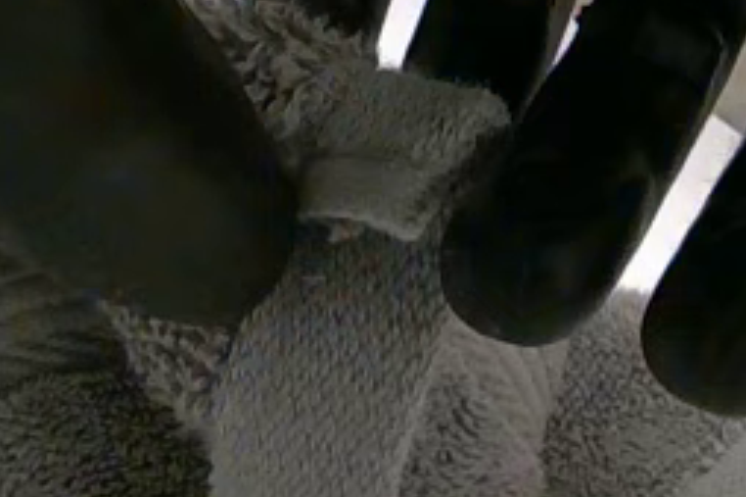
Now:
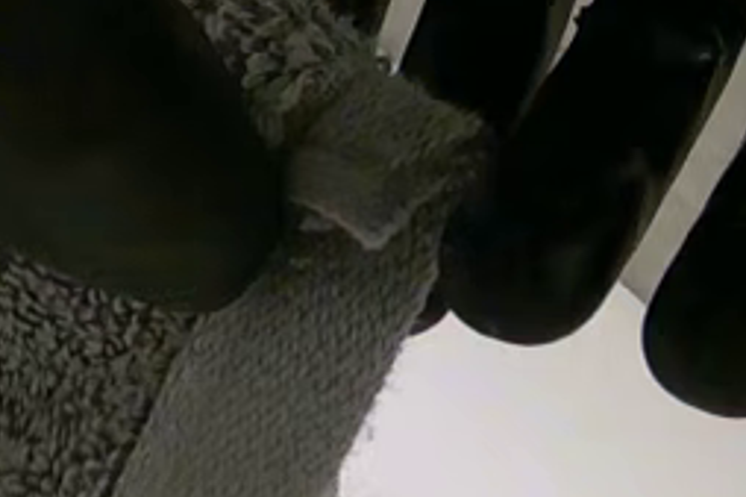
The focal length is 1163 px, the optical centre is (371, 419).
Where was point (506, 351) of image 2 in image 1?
out of view
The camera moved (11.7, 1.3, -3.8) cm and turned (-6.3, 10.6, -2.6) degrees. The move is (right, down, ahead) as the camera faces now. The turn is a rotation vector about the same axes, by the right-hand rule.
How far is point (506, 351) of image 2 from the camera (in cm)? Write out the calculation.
Same point in image 1: out of view, so can't triangulate
Depth by eye ≈ 55.7 cm
